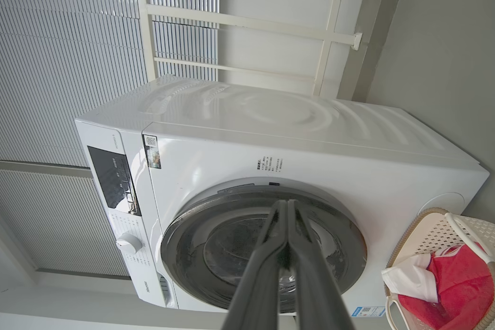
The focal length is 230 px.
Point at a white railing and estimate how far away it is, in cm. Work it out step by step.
Position in the image: (327, 34)
Opposite edges: (143, 47), (358, 47)
Span in the image = 358 - 143 = 215 px
Actual span ≈ 103.4 cm
Distance = focal length × actual span / span in the image = 230 × 103.4 / 215 = 110.6 cm
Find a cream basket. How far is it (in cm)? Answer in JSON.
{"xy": [440, 229], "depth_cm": 49.0}
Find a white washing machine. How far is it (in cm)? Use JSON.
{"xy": [205, 149], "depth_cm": 42.3}
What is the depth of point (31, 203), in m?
1.59
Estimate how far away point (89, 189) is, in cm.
155.0
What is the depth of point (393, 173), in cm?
45.2
